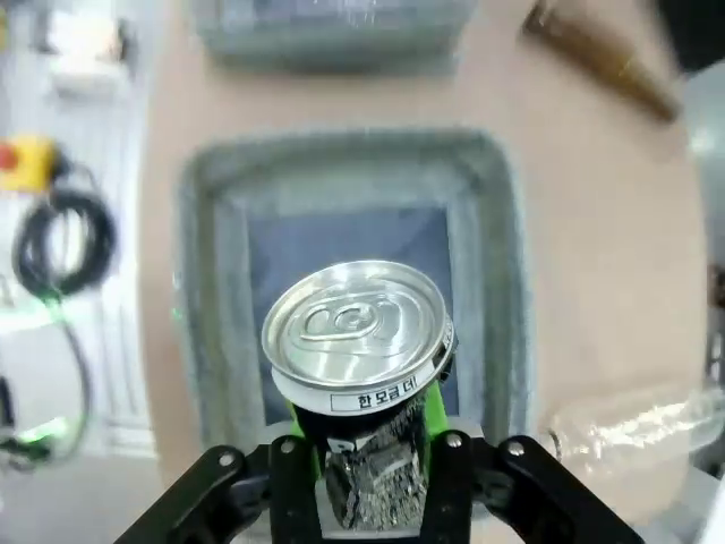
1. Which one's nearer, the black can near [354, 324] or the Can basket near [210, 295]?
black can
2. So how far is the Can basket near [210, 295] from the black can near [354, 324]? Use millimetres.
197
3. If you measured straight from the spot at [478, 260] to the spot at [571, 336] with a ruler, what would you get? Use millimetres.
123
4. What's the distance to the spot at [482, 287] from the camera position? Use millimetres.
320
